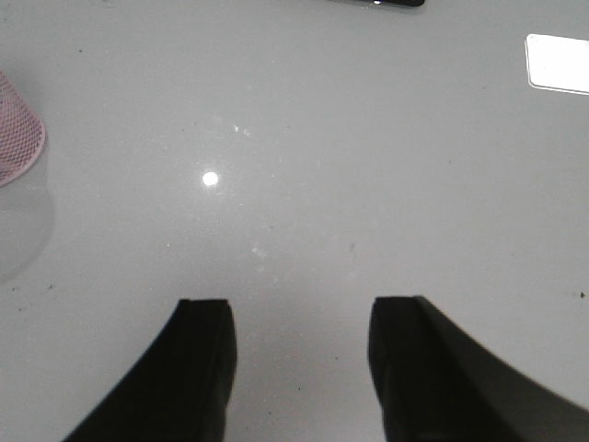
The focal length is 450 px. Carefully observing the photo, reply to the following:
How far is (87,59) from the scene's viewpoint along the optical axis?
394mm

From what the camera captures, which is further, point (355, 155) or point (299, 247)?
point (355, 155)

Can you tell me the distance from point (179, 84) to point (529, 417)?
0.365 meters

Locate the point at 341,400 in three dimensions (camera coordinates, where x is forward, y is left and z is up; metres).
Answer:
(0.266, -0.029, -0.111)

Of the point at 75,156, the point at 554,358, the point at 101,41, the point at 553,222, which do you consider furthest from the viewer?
the point at 101,41

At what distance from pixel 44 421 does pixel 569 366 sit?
310 mm

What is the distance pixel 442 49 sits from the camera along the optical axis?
403mm

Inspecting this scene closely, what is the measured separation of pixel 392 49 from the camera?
15.86 inches

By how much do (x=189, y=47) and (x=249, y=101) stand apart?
0.083 meters

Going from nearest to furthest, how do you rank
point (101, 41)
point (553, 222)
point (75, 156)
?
point (553, 222), point (75, 156), point (101, 41)

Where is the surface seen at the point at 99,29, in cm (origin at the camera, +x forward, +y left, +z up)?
(41.1, 17.2, 16.2)

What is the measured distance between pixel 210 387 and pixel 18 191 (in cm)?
31.1

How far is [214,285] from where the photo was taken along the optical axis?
11.74 inches

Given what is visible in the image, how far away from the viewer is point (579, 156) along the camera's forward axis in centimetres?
34.9

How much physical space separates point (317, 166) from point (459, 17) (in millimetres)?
215

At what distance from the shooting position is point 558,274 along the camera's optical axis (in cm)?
30.4

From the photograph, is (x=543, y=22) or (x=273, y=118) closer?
(x=273, y=118)

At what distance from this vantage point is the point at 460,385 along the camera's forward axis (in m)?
0.080

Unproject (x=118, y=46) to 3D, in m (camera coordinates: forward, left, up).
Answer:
(0.401, 0.152, 0.144)

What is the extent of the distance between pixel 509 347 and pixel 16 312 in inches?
12.15

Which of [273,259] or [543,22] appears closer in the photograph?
[273,259]

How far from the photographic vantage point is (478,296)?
296 mm

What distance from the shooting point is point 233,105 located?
371 millimetres
